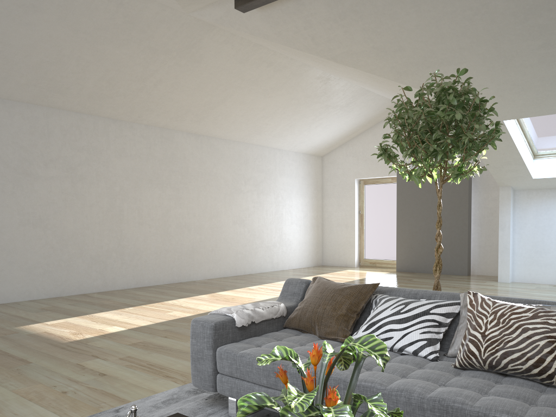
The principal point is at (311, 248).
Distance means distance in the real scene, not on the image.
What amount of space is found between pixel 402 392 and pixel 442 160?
160cm

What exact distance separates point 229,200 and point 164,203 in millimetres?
1558

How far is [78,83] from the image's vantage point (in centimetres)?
666

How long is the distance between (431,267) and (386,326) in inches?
316

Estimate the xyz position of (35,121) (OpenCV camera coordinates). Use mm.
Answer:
(-3918, -1795, 6832)

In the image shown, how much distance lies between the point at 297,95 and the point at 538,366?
304 inches

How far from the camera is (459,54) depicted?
221 inches

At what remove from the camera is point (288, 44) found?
6143 mm

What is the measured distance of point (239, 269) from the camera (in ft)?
33.0

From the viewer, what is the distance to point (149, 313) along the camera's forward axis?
5826 mm

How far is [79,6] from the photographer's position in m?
5.40

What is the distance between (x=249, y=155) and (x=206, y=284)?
3.16 metres

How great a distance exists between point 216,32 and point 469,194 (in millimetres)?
5835

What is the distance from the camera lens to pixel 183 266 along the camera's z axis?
8926 mm

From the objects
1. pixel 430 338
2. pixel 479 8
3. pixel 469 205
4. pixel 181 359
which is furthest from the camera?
pixel 469 205

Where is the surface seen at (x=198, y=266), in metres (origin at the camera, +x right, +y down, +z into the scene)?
(-2.15, 0.35, 9.22)

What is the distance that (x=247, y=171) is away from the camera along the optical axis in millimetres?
10176

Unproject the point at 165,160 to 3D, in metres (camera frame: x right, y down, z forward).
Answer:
(-2.58, -1.55, 8.56)

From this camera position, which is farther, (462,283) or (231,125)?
(231,125)

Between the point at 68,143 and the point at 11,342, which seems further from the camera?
the point at 68,143

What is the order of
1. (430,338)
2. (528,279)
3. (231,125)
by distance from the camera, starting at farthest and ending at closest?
(231,125) → (528,279) → (430,338)

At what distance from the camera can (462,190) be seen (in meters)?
9.76

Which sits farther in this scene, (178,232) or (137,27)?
(178,232)
